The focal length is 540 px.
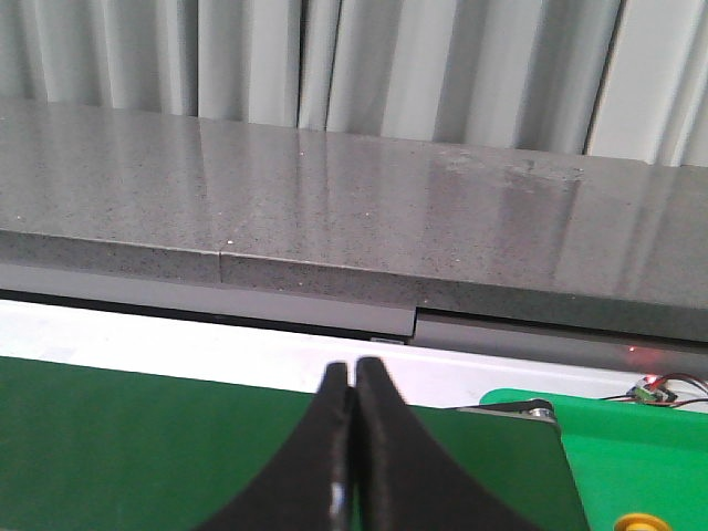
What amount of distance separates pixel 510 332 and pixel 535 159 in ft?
1.79

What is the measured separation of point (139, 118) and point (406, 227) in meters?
0.66

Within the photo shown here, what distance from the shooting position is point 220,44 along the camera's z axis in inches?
43.06

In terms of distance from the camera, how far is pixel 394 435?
0.269 ft

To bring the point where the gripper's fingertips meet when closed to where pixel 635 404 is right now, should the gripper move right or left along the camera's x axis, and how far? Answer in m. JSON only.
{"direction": "right", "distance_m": 0.264}

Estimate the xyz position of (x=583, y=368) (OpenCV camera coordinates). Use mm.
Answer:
(260, 129, 611)

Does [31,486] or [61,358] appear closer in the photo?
[31,486]

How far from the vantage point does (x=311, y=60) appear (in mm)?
1070

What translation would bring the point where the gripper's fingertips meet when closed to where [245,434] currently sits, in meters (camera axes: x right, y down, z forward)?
(-0.079, 0.099, 0.278)

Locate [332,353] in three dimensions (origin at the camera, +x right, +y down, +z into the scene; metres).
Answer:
(-0.020, 0.112, 0.604)

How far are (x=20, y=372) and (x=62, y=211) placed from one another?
0.27 m

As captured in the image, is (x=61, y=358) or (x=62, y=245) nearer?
(x=61, y=358)

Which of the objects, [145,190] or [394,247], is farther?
[145,190]

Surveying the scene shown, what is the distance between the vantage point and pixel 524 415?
43.3cm

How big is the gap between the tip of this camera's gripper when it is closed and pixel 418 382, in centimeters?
46.8

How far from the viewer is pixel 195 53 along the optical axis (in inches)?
44.05

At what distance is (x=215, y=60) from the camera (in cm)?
110.8

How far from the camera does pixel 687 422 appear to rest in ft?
1.64

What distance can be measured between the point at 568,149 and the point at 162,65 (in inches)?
33.57

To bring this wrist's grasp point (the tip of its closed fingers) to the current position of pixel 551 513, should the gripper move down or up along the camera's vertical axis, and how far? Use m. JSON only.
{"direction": "down", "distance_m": 0.136}

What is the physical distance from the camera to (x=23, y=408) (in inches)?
15.75

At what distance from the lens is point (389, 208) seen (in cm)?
75.4

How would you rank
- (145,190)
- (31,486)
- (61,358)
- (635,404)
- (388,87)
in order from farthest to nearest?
(388,87), (145,190), (61,358), (635,404), (31,486)

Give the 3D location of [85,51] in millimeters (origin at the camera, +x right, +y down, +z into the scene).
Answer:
(-561, -427, 1166)

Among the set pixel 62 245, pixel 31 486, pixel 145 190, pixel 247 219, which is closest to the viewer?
pixel 31 486

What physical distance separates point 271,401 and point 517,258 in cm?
35.0

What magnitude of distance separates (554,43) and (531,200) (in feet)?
1.30
